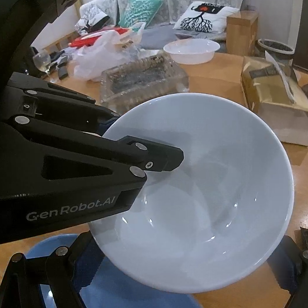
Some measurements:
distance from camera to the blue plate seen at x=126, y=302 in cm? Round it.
12
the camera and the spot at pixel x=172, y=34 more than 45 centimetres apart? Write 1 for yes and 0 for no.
1
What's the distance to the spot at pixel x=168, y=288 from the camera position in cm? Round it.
6
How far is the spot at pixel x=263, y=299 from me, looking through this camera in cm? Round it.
10
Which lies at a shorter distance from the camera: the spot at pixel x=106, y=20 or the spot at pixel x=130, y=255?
spot at pixel x=130, y=255
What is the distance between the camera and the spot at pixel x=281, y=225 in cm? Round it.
7
